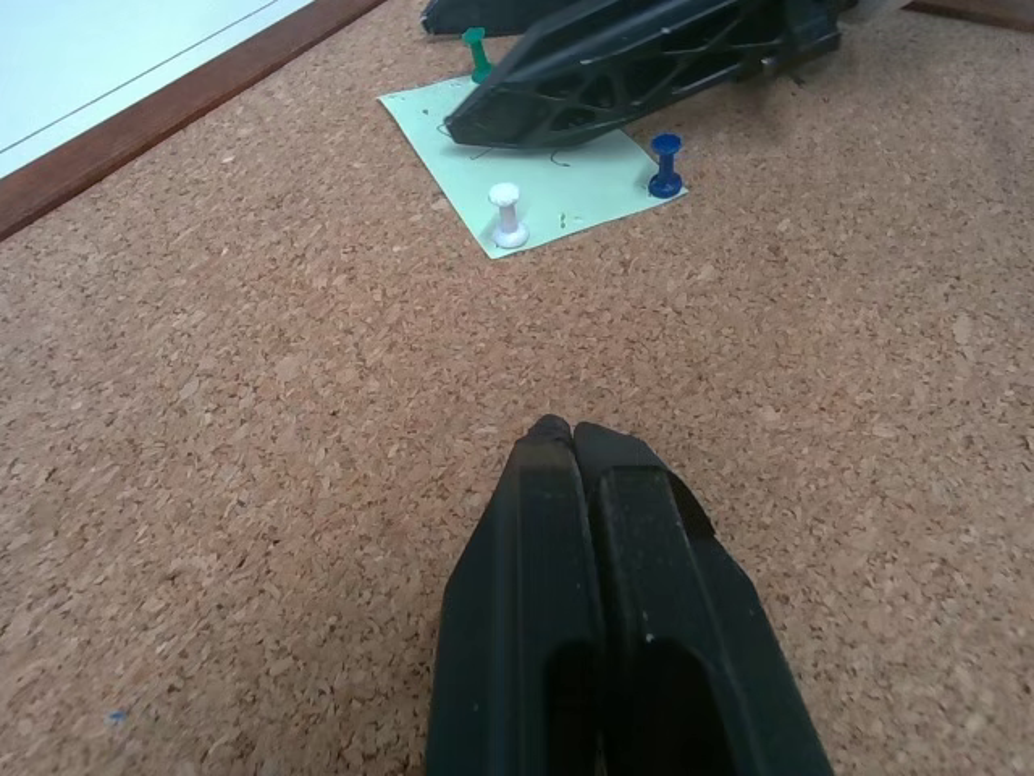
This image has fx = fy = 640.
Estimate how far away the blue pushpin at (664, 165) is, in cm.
14.0
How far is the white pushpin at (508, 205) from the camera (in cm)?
13.6
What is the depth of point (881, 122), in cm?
16.5
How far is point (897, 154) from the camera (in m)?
0.16
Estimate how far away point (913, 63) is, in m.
0.18
